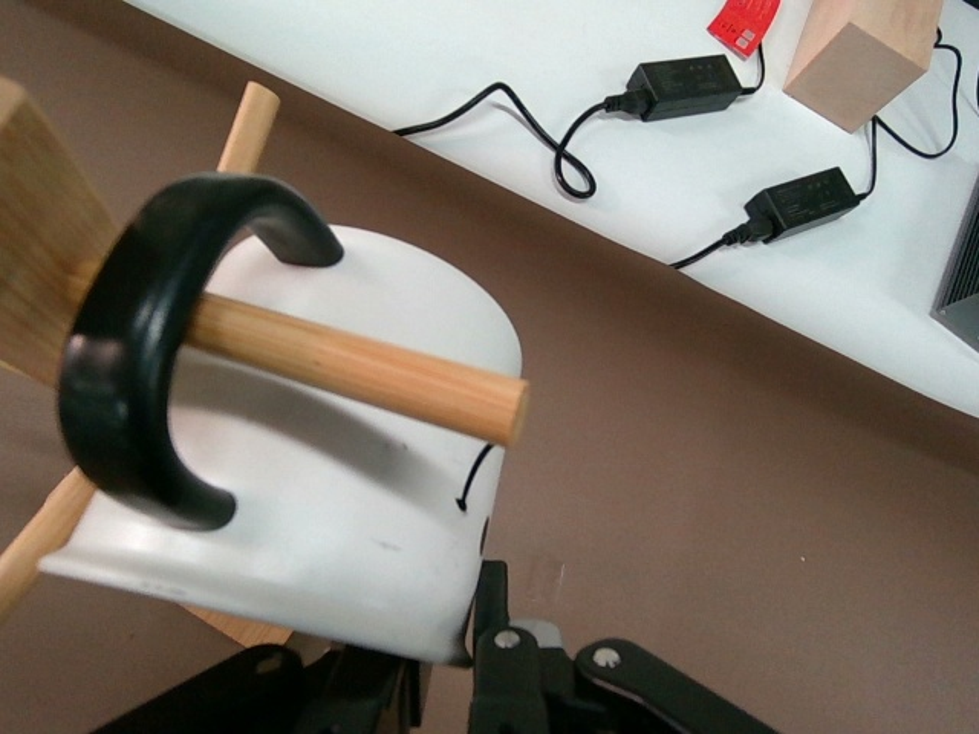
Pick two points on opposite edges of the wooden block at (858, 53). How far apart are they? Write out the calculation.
Real size ≈ 12.9 cm
Edge pixels: (802, 34), (921, 75)
Size in pixels = √((921 - 802)² + (75 - 34)²) = 126 px
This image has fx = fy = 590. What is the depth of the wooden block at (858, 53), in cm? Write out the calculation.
Depth = focal length · real size / size in pixels = 590 · 12.9 / 126 = 60.4 cm
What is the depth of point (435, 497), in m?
0.129
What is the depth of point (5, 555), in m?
0.141
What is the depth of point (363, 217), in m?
0.453
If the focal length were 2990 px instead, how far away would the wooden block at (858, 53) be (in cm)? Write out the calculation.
Depth = focal length · real size / size in pixels = 2990 · 12.9 / 126 = 306.1 cm
